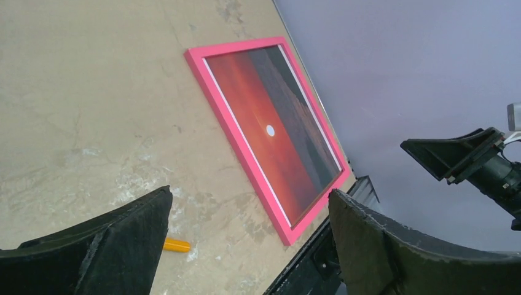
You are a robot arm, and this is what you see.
the small yellow tool handle at (174, 245) ahead of fingertips along the tool axis = 7 centimetres.
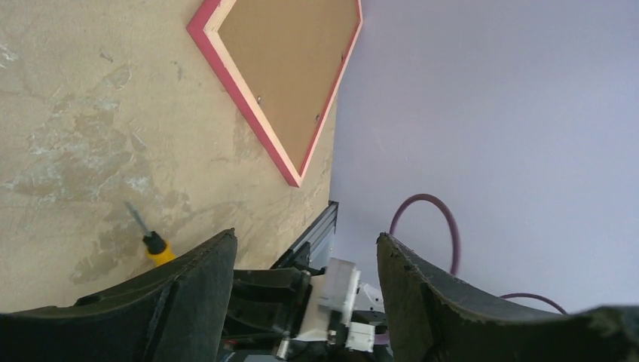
the yellow screwdriver at (160, 254) ahead of fingertips along the tool axis = 8 centimetres.
